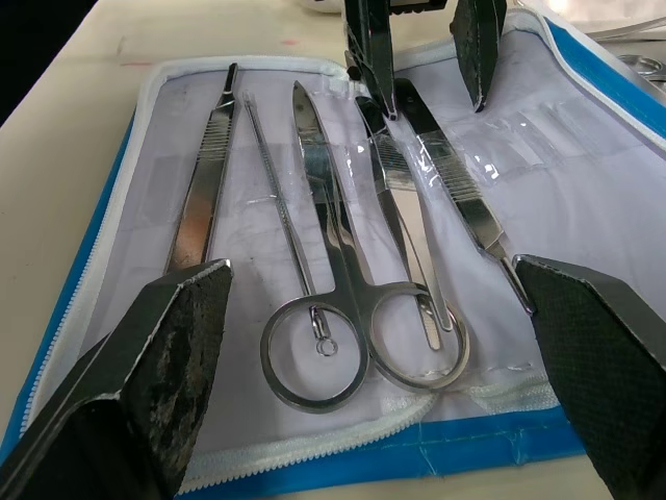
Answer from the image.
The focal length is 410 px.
I'd like to know the distance between pixel (480,70) and the point at (281,209). (Unit: centimeters)
9.2 cm

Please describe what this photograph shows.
The photograph shows an open blue zippered case with a white lining holding scissors, tweezers and other slender metal instruments, with dark gripper parts visible around the edges.

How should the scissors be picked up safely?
By the finger loops, keeping the blades closed.

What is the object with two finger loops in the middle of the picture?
It is a pair of metal scissors.

